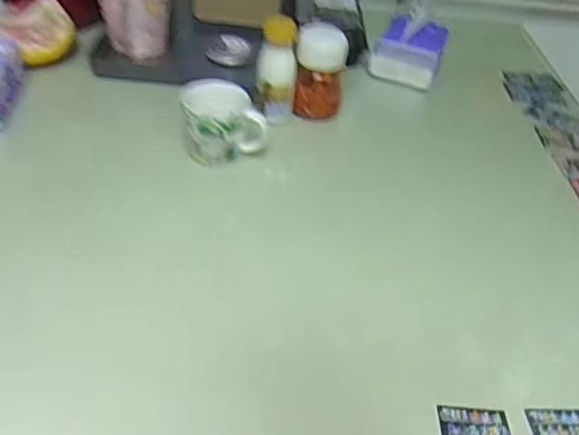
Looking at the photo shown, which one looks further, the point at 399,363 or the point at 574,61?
the point at 574,61

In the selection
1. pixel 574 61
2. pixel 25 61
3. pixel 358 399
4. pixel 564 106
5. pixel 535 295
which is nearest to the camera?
pixel 358 399

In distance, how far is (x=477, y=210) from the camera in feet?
2.297

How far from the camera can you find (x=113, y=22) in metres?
0.768

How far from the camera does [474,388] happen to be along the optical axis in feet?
1.662

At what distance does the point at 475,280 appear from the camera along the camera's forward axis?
23.38 inches

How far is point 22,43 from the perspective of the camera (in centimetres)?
80.5

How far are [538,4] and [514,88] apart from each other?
1.021 ft

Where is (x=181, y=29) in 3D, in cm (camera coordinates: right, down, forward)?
(-17.1, -29.6, 89.3)

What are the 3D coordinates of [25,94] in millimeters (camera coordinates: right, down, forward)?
(-366, -171, 786)

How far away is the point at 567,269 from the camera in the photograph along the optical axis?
1.989 ft

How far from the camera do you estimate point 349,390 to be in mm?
517

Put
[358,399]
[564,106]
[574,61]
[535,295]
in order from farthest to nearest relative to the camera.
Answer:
1. [574,61]
2. [564,106]
3. [535,295]
4. [358,399]

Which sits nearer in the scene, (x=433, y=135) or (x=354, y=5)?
(x=433, y=135)

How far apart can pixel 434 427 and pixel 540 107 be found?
62.7 centimetres

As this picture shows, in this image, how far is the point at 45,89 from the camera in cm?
80.0

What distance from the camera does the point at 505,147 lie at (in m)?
0.843

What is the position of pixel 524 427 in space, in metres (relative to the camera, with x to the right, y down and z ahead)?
(0.201, 0.179, 0.483)

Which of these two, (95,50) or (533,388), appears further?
(95,50)

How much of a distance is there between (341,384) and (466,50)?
30.60 inches

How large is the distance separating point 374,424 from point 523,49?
0.872m

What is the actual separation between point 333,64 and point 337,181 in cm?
16.0

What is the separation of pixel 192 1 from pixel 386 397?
0.663 metres
